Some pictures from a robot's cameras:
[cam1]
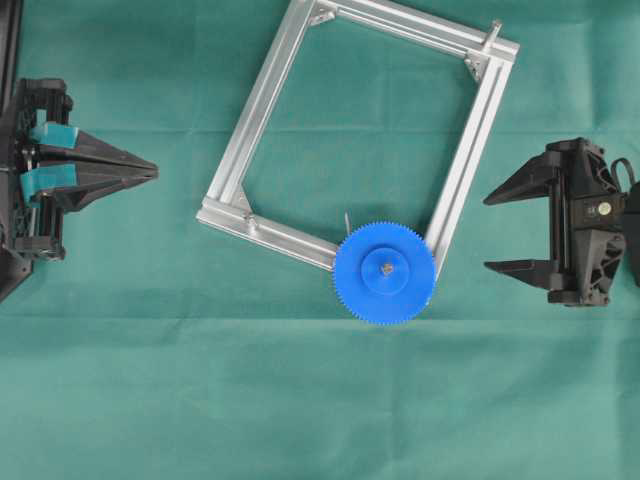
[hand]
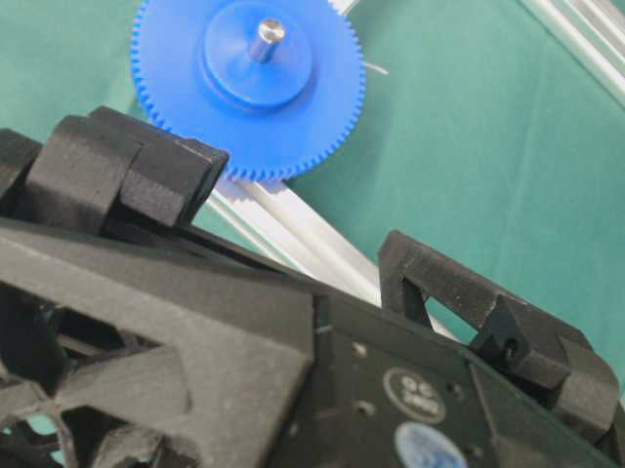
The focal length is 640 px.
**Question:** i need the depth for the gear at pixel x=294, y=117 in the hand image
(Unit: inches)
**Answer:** approx. 12.4 inches

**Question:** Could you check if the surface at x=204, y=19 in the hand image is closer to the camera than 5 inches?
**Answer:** nope

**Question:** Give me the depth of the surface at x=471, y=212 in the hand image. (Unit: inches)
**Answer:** approx. 14.2 inches

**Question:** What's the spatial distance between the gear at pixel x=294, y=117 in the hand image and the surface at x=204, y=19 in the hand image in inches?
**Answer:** approx. 2.5 inches

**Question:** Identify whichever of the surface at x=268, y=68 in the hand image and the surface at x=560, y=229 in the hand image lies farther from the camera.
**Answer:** the surface at x=560, y=229 in the hand image

